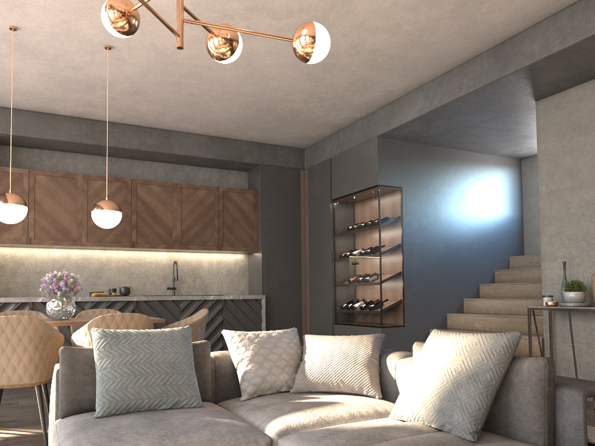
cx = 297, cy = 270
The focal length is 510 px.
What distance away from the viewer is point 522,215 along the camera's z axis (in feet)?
22.8

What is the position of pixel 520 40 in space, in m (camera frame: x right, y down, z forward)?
(1.81, -1.86, 4.15)

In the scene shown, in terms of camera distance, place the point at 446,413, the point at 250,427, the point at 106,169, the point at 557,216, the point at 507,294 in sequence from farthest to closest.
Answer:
the point at 106,169, the point at 507,294, the point at 557,216, the point at 250,427, the point at 446,413

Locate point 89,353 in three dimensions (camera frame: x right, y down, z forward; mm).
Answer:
(-1063, 430, 2626)

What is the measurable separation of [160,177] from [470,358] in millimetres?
5651

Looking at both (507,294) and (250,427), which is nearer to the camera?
(250,427)

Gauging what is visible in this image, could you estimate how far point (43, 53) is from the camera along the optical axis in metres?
4.43

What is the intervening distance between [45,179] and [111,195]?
75 cm

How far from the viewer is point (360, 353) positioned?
9.73ft

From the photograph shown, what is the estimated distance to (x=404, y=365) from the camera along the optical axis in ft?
9.20

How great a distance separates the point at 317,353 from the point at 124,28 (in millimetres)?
2030

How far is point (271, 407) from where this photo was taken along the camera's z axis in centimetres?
261

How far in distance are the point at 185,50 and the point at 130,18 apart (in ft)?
6.32

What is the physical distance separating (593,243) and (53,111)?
5688 mm

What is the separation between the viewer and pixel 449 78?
4.86 meters

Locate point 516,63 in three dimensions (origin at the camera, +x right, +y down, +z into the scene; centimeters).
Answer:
(179, -169, 419)

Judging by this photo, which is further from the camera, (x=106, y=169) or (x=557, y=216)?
(x=106, y=169)

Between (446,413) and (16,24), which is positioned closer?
(446,413)

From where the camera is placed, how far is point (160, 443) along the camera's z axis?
208cm

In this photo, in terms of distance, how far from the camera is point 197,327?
168 inches

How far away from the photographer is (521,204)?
6.94 m

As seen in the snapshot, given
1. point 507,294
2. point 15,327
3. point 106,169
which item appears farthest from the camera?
point 106,169

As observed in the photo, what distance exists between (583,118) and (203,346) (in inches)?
150
